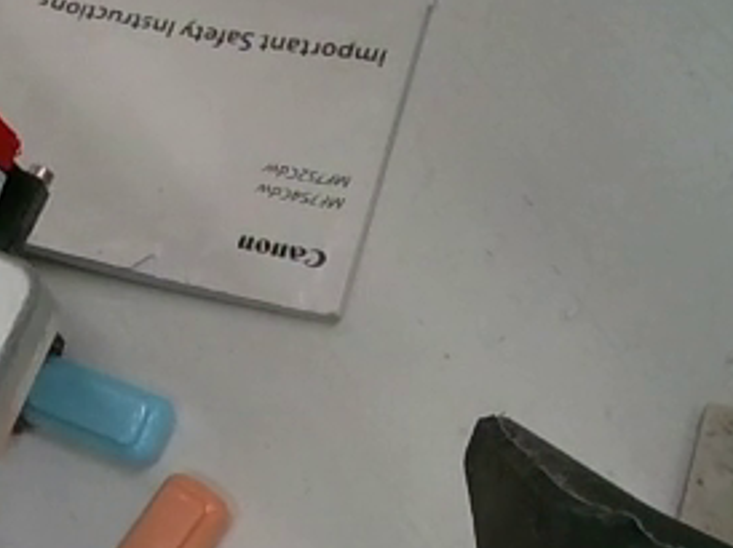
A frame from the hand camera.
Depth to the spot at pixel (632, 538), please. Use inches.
The spot at pixel (632, 538) sits about 4.0 in away.

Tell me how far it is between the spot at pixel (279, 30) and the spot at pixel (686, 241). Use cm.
Approximately 15.6 cm.

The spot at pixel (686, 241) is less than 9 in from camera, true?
no

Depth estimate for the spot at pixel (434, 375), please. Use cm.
Approximately 32.6 cm.

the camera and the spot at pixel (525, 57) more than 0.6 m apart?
no

